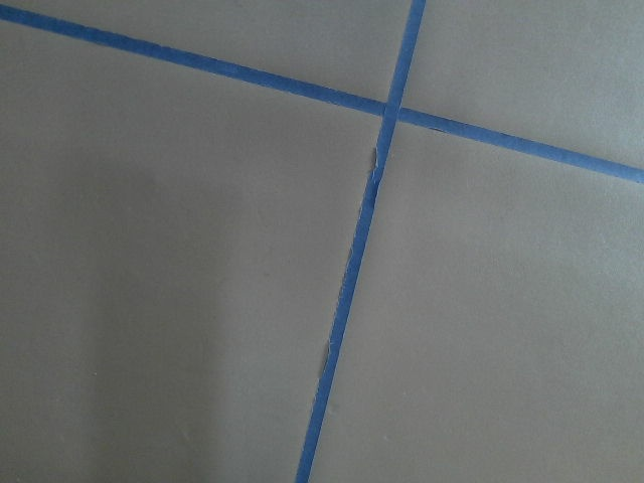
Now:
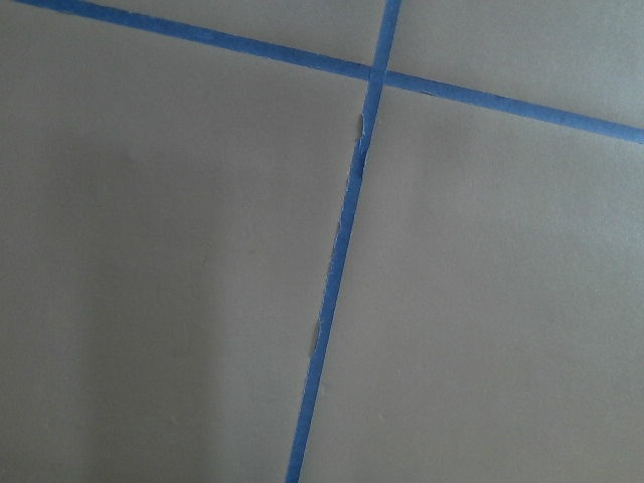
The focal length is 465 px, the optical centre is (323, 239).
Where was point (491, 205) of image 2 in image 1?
[495, 236]
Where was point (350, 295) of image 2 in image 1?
[359, 318]
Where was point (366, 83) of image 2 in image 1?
[380, 118]
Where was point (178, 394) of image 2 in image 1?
[191, 410]
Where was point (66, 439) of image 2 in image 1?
[80, 451]
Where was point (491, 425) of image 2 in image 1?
[491, 447]
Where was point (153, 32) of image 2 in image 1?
[182, 65]
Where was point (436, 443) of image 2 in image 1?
[437, 464]
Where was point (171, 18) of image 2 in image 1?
[199, 53]
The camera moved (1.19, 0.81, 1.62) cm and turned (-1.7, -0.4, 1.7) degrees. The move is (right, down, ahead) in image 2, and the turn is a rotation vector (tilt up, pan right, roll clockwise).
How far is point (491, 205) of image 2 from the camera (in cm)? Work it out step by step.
In image 1: (495, 236)
Lens distortion: small
With the camera's turn undone = (495, 236) rotated by (1.7, 0.4, -1.7) degrees = (498, 217)
Disparity in y = 217 - 205 = 12 px
Pixels from centre = 217 - 239 = -22 px
Depth = (focal length * move down - pixels from centre * move ahead) / disparity = (465 * 0.81 - (-22) * 1.62) / 12 = (376.65 - (-35.64)) / 12 = 412.29 / 12 = 34.4 cm
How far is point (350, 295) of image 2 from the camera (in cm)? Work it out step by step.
In image 1: (359, 318)
Lens distortion: small
With the camera's turn undone = (359, 318) rotated by (1.7, 0.4, -1.7) degrees = (364, 303)
Disparity in x = 364 - 350 = 14 px
Pixels from centre = 364 - 323 = 41 px
Depth = (focal length * move right - pixels from centre * move ahead) / disparity = (465 * 1.19 - 41 * 1.62) / 14 = (553.35 - 66.42) / 14 = 486.93 / 14 = 34.8 cm
